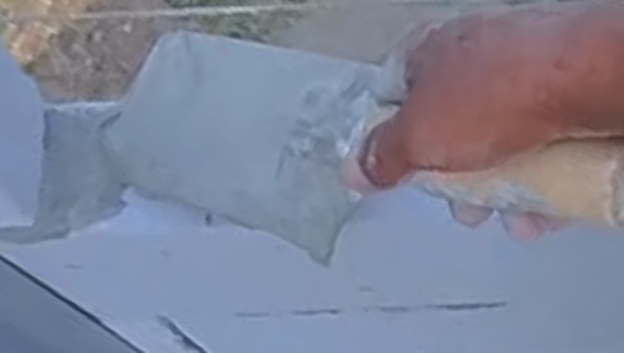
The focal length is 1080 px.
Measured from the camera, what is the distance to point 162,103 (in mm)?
560

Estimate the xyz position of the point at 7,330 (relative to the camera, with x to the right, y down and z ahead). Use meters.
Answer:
(-0.163, 0.084, 0.618)

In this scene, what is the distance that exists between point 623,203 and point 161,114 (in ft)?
0.858

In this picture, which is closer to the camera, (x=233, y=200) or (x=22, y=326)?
(x=233, y=200)

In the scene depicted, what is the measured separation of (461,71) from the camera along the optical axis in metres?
0.380

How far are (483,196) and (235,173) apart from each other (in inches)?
6.32

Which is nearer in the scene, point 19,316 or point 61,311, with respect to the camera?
point 19,316

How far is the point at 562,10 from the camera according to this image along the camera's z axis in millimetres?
356

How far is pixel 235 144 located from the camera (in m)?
0.547

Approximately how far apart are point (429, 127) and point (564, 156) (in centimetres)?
5.0

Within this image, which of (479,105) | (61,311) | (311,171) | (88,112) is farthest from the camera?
(61,311)

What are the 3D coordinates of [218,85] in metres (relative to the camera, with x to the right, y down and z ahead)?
(-0.045, -0.045, 0.557)

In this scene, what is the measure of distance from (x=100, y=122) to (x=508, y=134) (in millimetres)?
265

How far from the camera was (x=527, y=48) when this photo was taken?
362 millimetres

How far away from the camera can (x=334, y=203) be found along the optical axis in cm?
50.9

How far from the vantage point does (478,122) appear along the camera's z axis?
1.236 ft

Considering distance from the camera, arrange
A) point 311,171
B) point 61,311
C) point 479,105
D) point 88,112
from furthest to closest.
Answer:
point 61,311 → point 88,112 → point 311,171 → point 479,105

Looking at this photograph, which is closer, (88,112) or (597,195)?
(597,195)

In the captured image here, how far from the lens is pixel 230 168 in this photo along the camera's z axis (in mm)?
543

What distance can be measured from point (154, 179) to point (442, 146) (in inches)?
8.20

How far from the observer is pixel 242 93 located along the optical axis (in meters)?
0.553

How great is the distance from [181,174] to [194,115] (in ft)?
0.101

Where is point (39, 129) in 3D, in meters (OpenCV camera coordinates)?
(-0.133, -0.022, 0.570)
